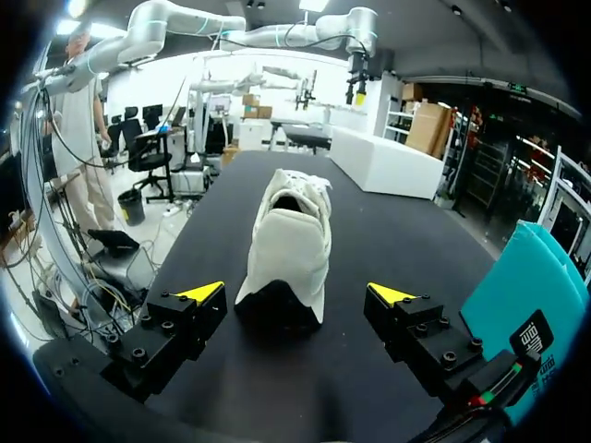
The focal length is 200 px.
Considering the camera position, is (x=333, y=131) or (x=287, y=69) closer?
(x=333, y=131)

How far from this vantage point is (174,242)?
0.844 feet

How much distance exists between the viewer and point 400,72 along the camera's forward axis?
3.396 meters

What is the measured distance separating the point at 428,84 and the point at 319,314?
5290 mm

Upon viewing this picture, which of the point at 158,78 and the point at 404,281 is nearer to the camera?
the point at 404,281

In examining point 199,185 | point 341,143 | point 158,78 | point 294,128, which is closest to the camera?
point 341,143

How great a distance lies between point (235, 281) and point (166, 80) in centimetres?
544.6

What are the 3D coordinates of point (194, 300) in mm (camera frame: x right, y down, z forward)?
(-52, 42, 83)

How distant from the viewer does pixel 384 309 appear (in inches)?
2.95

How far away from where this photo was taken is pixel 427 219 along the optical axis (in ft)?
1.431

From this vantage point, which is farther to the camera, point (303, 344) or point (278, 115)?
point (278, 115)

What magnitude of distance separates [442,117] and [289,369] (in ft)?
12.092

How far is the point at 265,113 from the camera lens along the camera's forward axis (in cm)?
378.5

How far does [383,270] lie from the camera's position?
260mm

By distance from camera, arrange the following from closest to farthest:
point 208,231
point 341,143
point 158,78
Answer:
point 208,231, point 341,143, point 158,78

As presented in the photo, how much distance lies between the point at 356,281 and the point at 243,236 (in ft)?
0.586

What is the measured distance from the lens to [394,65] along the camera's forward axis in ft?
11.133

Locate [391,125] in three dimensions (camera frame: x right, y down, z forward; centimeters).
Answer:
(245.2, -242.2, 426.5)

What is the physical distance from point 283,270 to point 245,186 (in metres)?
0.357

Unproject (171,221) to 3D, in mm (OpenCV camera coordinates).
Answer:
(-1132, 28, 1505)

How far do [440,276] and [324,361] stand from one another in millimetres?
242

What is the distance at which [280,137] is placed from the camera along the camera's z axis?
348.8 cm

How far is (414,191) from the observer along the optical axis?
54.9 centimetres
